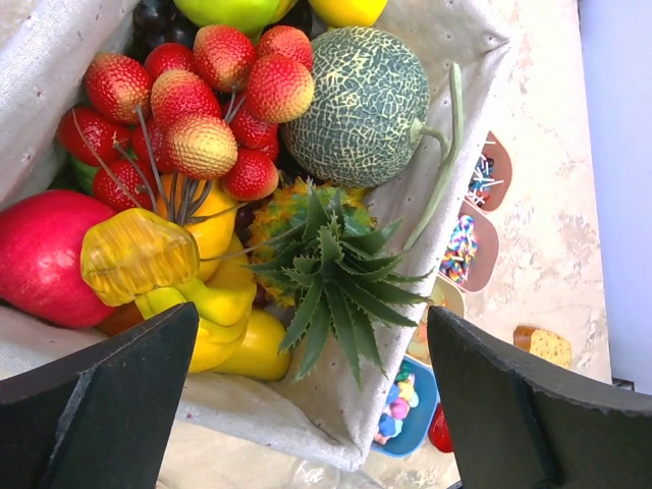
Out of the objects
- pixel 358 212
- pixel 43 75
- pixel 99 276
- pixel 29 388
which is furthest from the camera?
pixel 358 212

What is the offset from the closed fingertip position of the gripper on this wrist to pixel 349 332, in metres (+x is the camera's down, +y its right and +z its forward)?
(0.020, 0.017, 0.061)

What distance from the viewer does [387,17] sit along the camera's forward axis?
1.106 ft

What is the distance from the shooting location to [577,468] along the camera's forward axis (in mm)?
61

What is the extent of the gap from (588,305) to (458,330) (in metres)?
0.72

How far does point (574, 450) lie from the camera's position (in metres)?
0.06

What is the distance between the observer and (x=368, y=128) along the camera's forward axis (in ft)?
0.87

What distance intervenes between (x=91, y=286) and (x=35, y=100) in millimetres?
89

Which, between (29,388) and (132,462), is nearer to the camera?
(29,388)

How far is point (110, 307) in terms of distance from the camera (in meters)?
0.22

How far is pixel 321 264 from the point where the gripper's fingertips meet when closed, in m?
0.05

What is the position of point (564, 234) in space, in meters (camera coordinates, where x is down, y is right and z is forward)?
(-0.022, 0.392, 0.664)

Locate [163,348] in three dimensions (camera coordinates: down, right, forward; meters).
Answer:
(0.030, -0.050, 0.117)

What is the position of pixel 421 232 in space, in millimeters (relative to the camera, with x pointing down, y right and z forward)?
(-11, 64, 286)

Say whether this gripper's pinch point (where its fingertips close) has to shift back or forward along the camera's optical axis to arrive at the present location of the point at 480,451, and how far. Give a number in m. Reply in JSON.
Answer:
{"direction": "back", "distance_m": 0.051}

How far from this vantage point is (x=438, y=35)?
1.099 feet

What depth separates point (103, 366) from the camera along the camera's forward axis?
87mm

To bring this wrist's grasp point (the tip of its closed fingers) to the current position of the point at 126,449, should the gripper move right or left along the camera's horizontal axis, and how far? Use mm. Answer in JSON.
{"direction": "left", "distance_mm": 42}

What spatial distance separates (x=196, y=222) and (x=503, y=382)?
21.3 cm

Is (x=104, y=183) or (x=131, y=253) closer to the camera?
(x=131, y=253)

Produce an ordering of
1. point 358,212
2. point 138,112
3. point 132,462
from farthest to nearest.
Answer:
1. point 358,212
2. point 138,112
3. point 132,462

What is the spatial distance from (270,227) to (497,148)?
15.34 inches

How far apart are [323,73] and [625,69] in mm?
705

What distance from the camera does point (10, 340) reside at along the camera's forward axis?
16.6 centimetres

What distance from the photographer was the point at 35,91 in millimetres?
169

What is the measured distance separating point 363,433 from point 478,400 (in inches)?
6.44

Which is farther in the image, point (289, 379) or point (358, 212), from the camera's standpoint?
point (289, 379)
